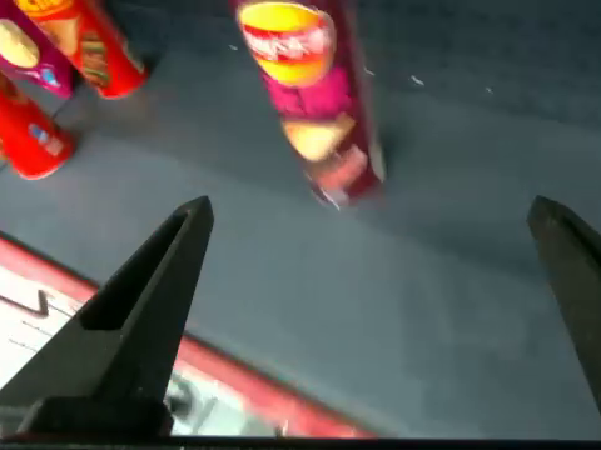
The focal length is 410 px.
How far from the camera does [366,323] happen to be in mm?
292

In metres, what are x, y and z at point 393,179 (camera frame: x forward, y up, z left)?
(0.348, 0.039, -0.080)

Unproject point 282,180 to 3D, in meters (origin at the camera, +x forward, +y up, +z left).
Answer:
(0.377, 0.040, 0.015)

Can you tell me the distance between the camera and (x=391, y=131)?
376 mm

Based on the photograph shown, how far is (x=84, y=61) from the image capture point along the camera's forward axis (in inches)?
17.79

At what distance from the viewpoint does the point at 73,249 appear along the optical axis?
1.291 ft

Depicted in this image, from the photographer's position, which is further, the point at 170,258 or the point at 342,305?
the point at 342,305

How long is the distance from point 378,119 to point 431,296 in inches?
7.13

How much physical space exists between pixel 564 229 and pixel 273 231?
0.265m

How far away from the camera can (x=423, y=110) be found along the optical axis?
379 mm

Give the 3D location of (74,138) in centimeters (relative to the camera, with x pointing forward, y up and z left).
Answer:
(47.9, 9.6, 24.7)

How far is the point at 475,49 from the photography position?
1.082ft

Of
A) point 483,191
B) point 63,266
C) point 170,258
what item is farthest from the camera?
point 63,266

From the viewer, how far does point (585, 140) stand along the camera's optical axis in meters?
0.324

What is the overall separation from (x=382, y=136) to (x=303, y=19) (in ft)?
0.650

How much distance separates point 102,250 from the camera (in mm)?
384

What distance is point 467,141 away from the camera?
350mm

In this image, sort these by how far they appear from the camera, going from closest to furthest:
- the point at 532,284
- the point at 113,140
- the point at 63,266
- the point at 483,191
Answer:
the point at 532,284 < the point at 483,191 < the point at 63,266 < the point at 113,140

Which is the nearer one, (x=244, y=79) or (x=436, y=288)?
(x=436, y=288)

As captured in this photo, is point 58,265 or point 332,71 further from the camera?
point 58,265

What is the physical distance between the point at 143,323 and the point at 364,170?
239mm

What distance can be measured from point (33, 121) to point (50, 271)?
14.9 cm

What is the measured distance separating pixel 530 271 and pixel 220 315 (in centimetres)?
23.0
